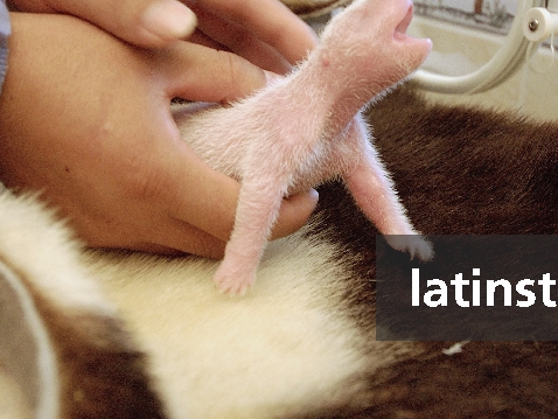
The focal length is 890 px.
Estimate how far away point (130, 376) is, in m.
0.295
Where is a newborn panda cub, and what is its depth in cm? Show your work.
Position in the image: (313, 131)
Endpoints: (215, 283), (411, 0)
Apparent size = sqrt((411 - 215)**2 + (283 - 0)**2) = 344 px
True size ~ 13.5 cm
Depth = focal length * true size / apparent size = 890 * 13.5 / 344 = 34.9 cm
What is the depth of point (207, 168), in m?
0.349
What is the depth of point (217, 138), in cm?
36.1
